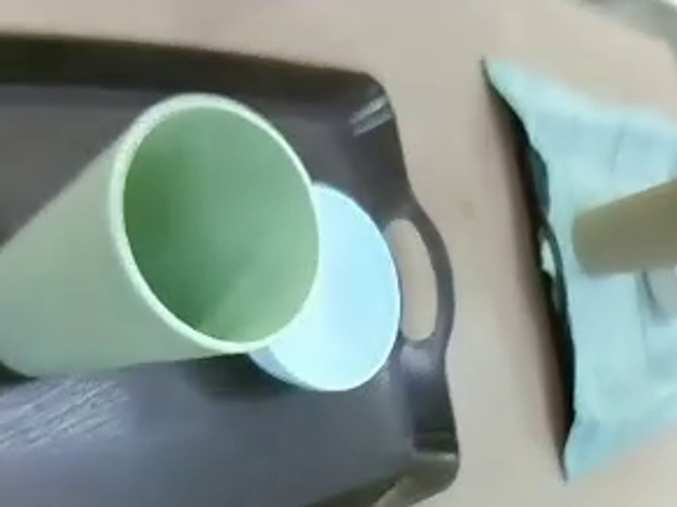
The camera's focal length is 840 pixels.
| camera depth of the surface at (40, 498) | 14.5 inches. |
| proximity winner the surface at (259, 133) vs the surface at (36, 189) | The surface at (259, 133). |
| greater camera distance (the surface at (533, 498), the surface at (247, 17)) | The surface at (533, 498). |
